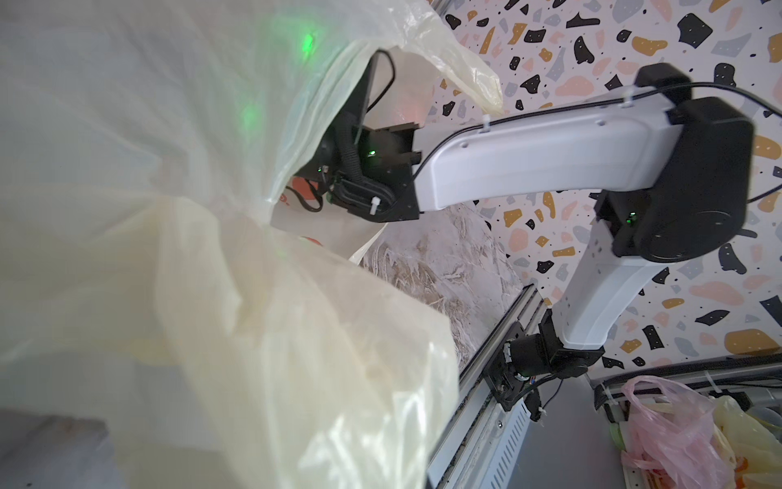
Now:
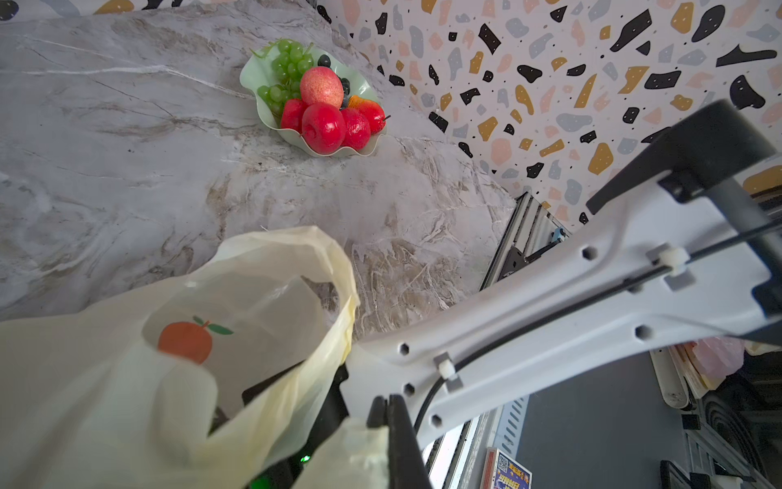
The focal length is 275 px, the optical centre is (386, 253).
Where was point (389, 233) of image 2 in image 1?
[418, 255]
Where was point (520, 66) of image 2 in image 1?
hidden
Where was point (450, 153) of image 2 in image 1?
[478, 222]
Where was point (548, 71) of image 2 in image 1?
[573, 189]
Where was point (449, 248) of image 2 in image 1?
[464, 294]
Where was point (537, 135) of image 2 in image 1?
[554, 237]
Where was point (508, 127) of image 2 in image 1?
[530, 222]
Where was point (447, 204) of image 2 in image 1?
[469, 259]
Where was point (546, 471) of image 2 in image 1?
out of view
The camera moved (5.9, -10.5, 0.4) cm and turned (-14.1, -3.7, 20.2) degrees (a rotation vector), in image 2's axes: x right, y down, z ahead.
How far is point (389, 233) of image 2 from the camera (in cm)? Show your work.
Match in image 1: (418, 255)
Lens distortion: small
Without the rotation = (418, 255) rotated by (14.1, 3.7, -20.2) degrees = (424, 172)
Parallax in y = 172 - 233 = -61 px
Pixels from centre = 172 - 253 = -81 px
Depth = (focal length × move down - pixels from centre × move ahead) / parallax = (275 × (-10.5) - (-81) × 0.4) / (-61) = (-2887.5 - (-32.4)) / (-61) = -2855.1 / (-61) = 46.8 cm
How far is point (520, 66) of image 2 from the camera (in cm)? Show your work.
Match in image 1: hidden, so can't triangulate
Depth by eye ≈ 57.6 cm
